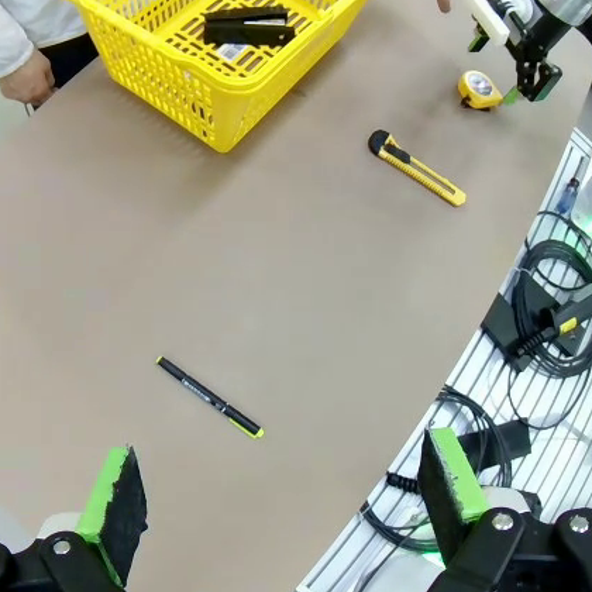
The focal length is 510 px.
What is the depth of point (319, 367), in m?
0.54
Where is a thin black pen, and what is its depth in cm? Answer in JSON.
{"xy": [210, 398], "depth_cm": 51.8}
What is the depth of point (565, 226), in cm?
79.8
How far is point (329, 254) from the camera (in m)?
0.58
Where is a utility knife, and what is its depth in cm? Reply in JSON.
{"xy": [416, 168], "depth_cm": 60.7}
